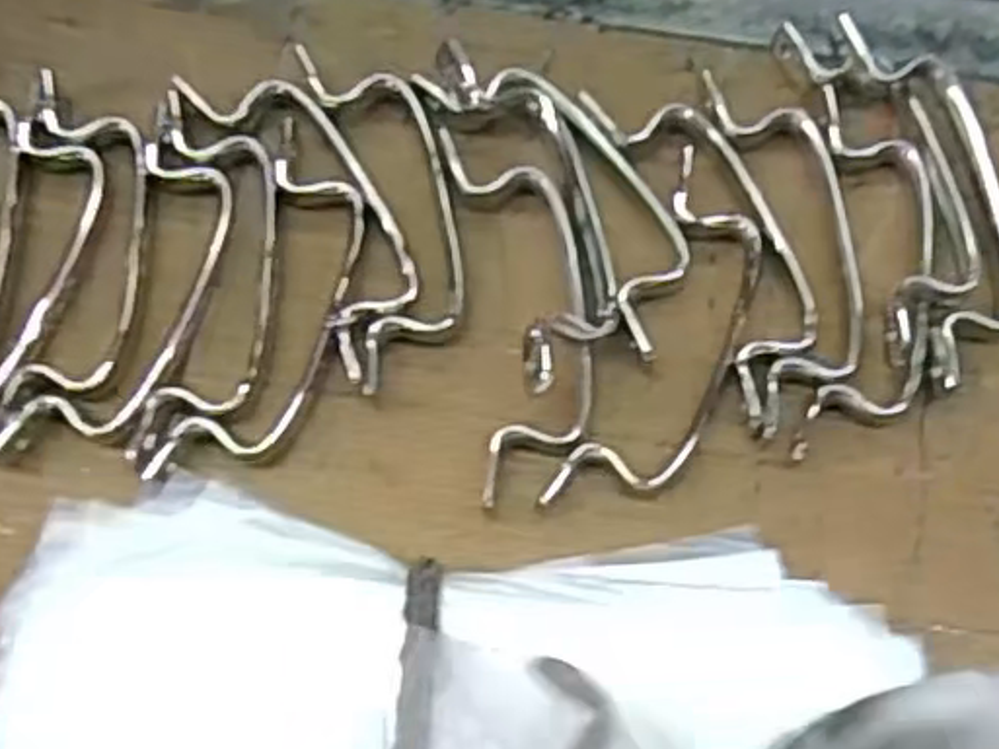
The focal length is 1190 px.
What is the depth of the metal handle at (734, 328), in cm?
38.3
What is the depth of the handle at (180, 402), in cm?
39.0
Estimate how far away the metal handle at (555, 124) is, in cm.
40.4
